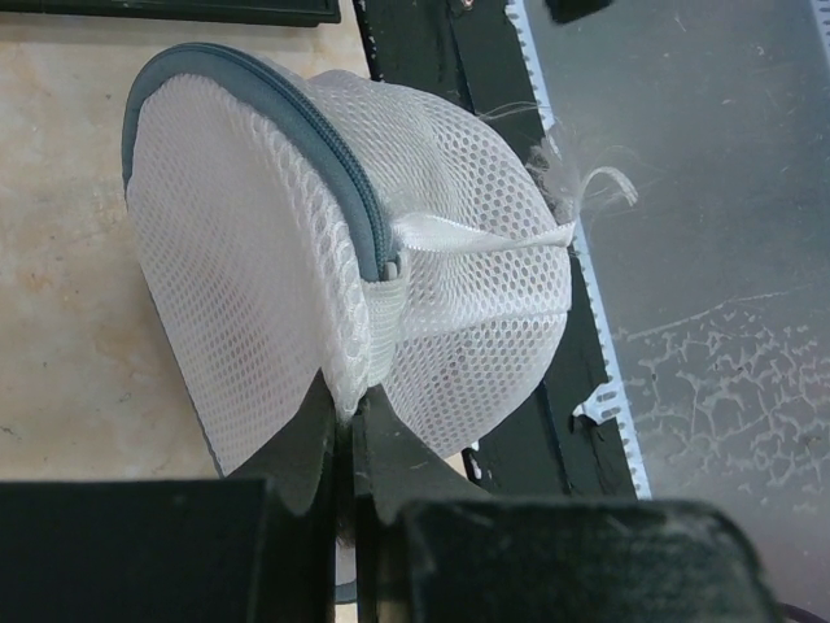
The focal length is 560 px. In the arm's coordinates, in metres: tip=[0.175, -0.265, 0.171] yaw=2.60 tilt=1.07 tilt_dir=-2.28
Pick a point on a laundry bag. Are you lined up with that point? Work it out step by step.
Laundry bag: pixel (353, 232)
Where the gripper would land if lowered vertically: (259, 396)
Error right in the picture ≈ -0.013 m, after correcting for the viewing angle (in raw pixels, the point is right of the landing spot)
Error up in the picture ≈ 0.026 m
Picture right, in the arm's axes = (cos(yaw), sin(yaw)) = (cos(2.60), sin(2.60)) = (-0.857, 0.516)
Picture up, in the arm's axes = (-sin(yaw), cos(yaw)) = (-0.516, -0.857)
Move = error right × picture right + error up × picture up = -0.013 × (-0.857, 0.516) + 0.026 × (-0.516, -0.857) = (-0.002, -0.029) m
New position = tip + move = (0.175, -0.265) + (-0.002, -0.029) = (0.173, -0.294) m
Length of the move = √((-0.002)² + (-0.029)²) = 0.029 m
Lined up (within 0.02 m)? 0.029 ≥ 0.02, so no
